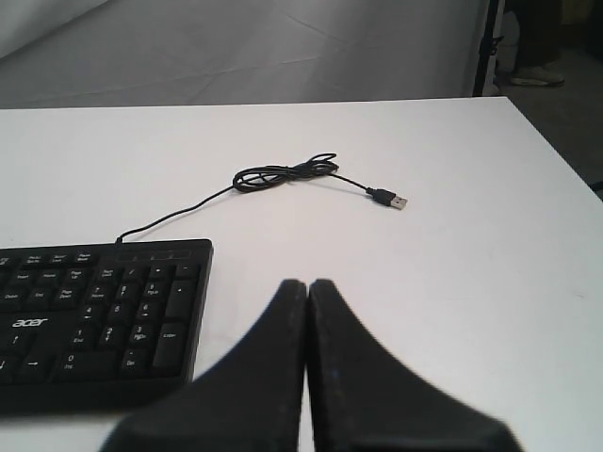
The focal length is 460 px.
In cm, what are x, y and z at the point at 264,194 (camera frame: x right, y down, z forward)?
(-3.8, -1.2, 47.6)

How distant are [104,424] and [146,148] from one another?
1.163ft

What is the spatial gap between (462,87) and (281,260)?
87.8 centimetres

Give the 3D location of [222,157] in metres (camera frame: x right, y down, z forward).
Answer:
(-0.091, -0.057, 0.540)

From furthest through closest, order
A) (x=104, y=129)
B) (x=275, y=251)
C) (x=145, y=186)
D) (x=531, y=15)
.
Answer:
(x=531, y=15), (x=104, y=129), (x=145, y=186), (x=275, y=251)

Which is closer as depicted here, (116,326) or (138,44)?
(116,326)

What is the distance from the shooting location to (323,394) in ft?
0.232

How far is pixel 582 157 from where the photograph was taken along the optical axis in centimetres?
188.9

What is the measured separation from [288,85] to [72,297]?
86.2cm

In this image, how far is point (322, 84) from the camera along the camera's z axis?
43.30 inches

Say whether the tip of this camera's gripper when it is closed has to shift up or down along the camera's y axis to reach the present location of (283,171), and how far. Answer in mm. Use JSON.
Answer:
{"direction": "up", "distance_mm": 70}

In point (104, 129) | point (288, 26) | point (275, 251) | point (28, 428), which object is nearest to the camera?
point (28, 428)

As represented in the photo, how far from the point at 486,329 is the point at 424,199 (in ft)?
0.532

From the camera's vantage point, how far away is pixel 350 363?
7.5 centimetres

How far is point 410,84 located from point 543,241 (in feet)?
2.516

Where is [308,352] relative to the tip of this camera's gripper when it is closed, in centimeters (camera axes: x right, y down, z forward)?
(0.0, -0.1, -1.8)

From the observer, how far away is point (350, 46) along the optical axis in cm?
105.1

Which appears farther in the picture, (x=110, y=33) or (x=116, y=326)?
(x=110, y=33)

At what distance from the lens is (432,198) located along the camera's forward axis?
0.461 m

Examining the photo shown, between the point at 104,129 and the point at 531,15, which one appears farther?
the point at 531,15

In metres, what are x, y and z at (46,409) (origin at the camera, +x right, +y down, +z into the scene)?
(-0.149, 0.119, 0.275)

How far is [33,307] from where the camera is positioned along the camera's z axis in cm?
32.4

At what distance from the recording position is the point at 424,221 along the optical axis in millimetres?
431

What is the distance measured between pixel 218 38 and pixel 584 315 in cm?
94.1

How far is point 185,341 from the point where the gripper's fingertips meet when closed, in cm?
20.4

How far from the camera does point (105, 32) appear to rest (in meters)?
1.040

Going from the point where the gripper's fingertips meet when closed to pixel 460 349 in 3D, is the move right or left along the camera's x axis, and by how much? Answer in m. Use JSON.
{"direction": "right", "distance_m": 0.105}
